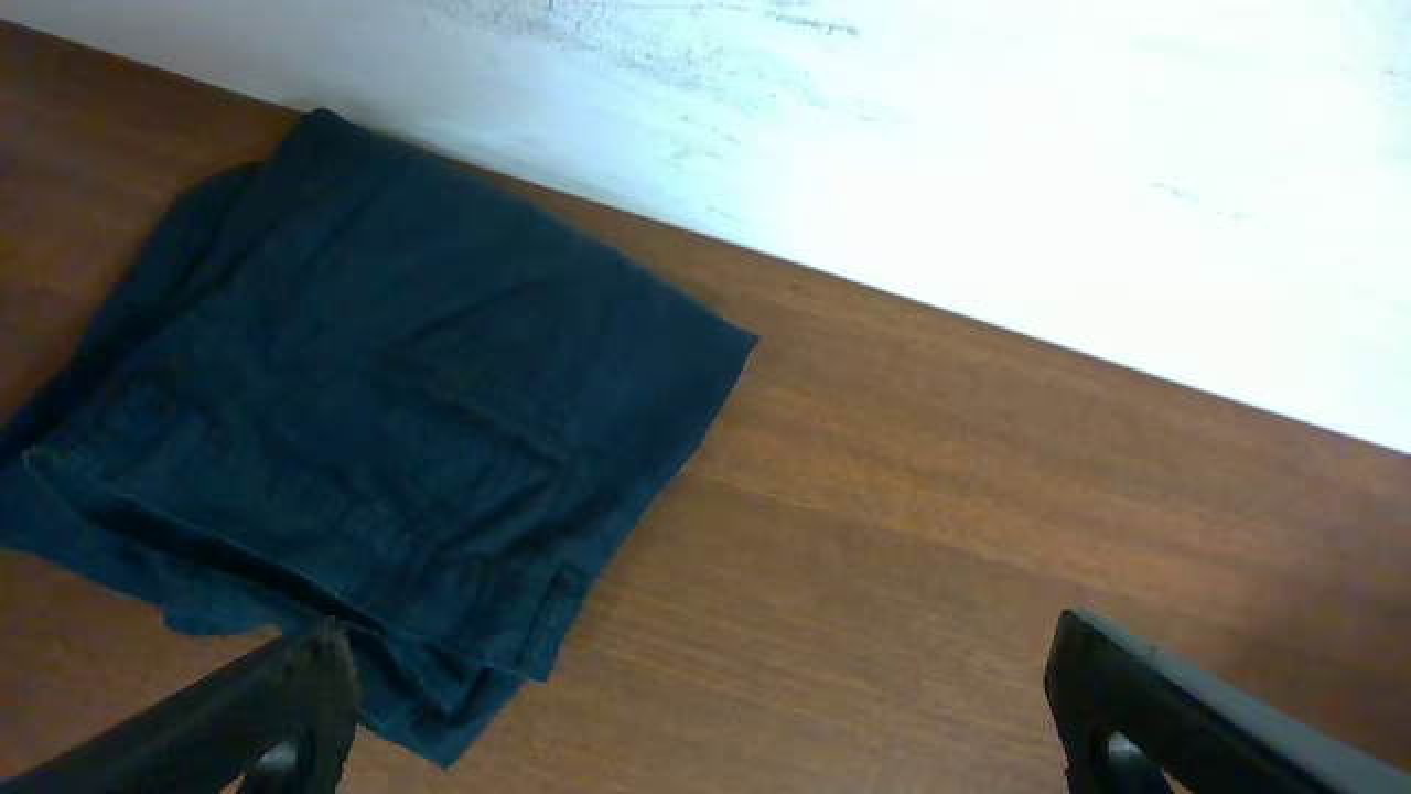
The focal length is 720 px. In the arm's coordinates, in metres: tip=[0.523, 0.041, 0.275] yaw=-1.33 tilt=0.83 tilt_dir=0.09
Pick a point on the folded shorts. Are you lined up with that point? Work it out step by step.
Folded shorts: pixel (378, 442)
Where the gripper would land if lowered vertically: (613, 666)
Offset right in the image ≈ -0.118 m
Offset up in the image ≈ 0.098 m
Image right, in the arm's axes = (cos(yaw), sin(yaw)) = (cos(-1.33), sin(-1.33)) = (0.238, -0.971)
Image up, in the arm's axes = (-sin(yaw), cos(yaw)) = (0.971, 0.238)
Move = offset right · image right + offset up · image up = -0.118 · (0.238, -0.971) + 0.098 · (0.971, 0.238) = (0.067, 0.138) m
Goal = tip + move = (0.523, 0.041) + (0.067, 0.138) = (0.590, 0.179) m
Distance to move = √(0.067² + 0.138²) = 0.153 m
Lined up (within 0.02 m)? 0.153 ≥ 0.02, so no
